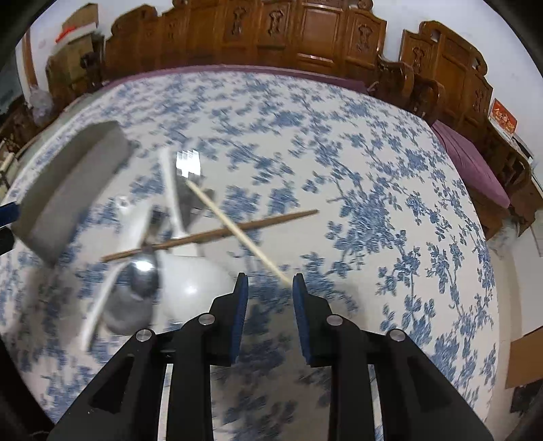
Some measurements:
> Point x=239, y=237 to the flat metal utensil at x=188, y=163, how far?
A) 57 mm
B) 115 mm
B) 115 mm
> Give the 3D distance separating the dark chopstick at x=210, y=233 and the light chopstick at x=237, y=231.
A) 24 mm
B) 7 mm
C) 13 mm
A) 24 mm
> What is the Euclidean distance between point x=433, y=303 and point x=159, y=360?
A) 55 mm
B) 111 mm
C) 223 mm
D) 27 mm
C) 223 mm
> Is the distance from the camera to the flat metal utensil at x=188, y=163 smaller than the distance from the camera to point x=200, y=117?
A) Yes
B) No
A) Yes
